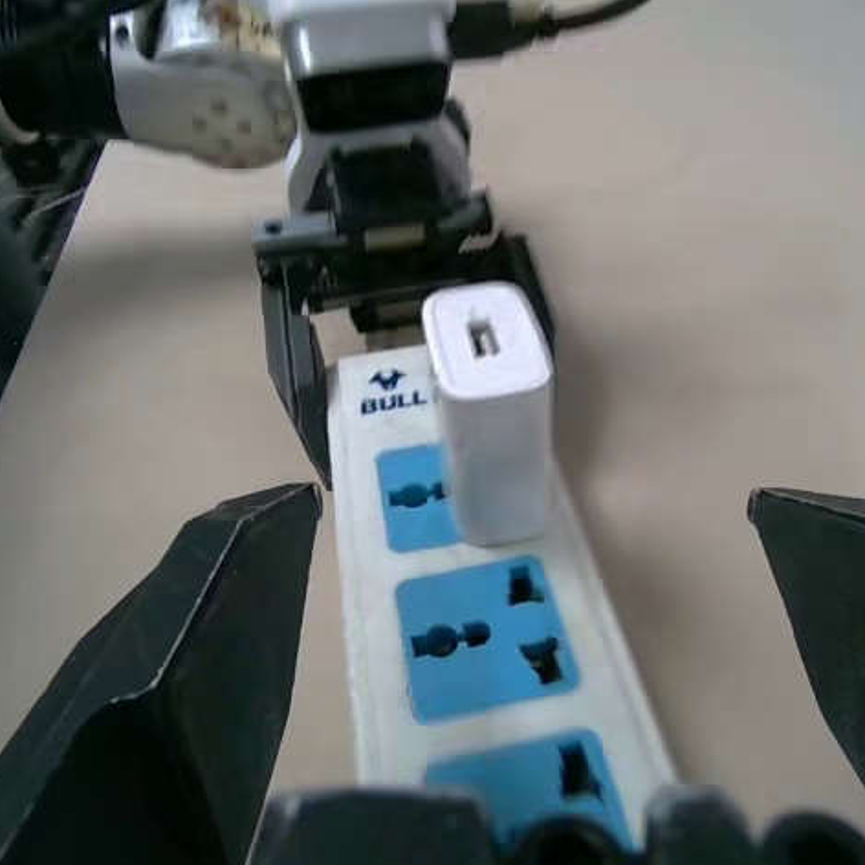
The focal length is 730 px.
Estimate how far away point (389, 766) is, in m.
0.14
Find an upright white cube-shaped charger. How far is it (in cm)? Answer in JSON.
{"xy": [490, 411], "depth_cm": 15.5}
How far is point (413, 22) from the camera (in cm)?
19.0
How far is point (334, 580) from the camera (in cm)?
21.4
